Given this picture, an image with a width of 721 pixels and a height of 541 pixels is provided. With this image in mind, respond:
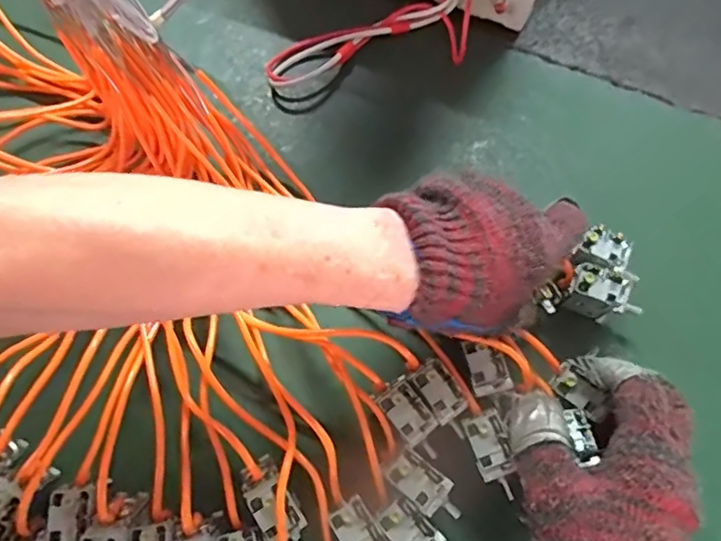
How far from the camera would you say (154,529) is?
33.4 cm

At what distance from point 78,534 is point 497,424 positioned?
255 millimetres

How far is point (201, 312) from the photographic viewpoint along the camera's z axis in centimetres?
28.5

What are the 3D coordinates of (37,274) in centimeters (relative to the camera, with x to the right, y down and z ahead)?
(-13.0, 0.2, 23.1)

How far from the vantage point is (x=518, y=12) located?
523mm

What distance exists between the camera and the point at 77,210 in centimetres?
24.3

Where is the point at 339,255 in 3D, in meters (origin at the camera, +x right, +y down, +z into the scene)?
(-0.011, -0.008, 0.301)

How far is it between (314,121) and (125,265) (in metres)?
0.29

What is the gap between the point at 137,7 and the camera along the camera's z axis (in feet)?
1.19

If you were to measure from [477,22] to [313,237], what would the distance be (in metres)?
0.36

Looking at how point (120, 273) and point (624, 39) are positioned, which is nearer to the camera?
point (120, 273)

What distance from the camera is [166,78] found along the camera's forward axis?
1.319ft

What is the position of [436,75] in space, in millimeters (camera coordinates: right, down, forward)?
(69, -179, 527)

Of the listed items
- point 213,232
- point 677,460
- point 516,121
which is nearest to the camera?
point 213,232

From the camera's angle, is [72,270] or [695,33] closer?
[72,270]

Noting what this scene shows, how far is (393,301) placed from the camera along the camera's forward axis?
31.6cm

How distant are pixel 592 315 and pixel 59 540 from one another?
1.236 feet

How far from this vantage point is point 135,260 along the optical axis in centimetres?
24.8

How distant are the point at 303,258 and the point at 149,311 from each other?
7.7 centimetres

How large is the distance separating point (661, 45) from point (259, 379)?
1.577ft

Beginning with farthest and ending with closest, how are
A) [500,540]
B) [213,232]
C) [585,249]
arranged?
[585,249]
[500,540]
[213,232]

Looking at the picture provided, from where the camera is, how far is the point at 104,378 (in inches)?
14.56

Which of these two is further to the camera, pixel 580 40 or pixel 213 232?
pixel 580 40
